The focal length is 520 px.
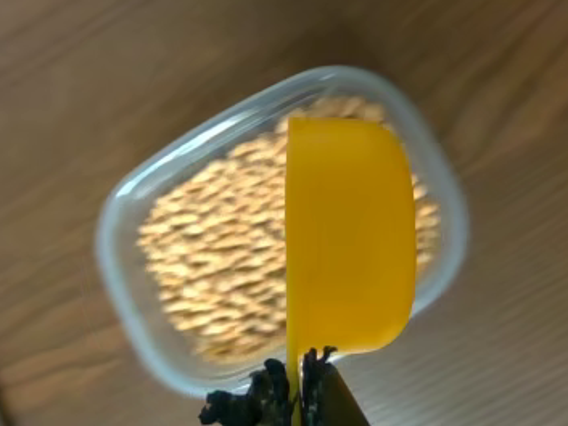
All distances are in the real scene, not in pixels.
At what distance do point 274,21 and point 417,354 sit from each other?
0.21 metres

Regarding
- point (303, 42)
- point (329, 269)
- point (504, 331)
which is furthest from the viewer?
point (303, 42)

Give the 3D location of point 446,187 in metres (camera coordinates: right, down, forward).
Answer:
(0.068, -0.011, 0.219)

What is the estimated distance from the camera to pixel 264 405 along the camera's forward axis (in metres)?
0.08

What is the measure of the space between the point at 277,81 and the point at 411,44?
0.08m

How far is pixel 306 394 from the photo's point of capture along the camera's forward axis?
0.08 m

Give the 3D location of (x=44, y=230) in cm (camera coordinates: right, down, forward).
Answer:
(-15.7, 1.2, 33.9)

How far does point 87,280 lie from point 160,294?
0.311ft

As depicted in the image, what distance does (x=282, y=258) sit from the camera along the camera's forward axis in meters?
0.25

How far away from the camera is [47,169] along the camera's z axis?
341 mm

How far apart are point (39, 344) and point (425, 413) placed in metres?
0.24

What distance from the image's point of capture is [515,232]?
280 mm

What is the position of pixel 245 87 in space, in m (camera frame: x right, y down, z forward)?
(-0.023, -0.075, 0.316)

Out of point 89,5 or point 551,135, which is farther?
point 89,5

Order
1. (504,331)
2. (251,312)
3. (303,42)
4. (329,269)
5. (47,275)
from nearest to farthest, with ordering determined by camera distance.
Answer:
1. (329,269)
2. (251,312)
3. (504,331)
4. (303,42)
5. (47,275)

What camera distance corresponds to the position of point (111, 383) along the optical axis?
323 millimetres

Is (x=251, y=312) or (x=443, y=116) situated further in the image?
(x=443, y=116)

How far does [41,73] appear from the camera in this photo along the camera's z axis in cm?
34.6

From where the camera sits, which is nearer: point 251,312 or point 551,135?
point 251,312

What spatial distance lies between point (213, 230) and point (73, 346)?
0.474 ft

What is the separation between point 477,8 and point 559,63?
5.3 centimetres

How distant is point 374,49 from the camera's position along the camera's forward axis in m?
0.30

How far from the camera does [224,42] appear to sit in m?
0.32
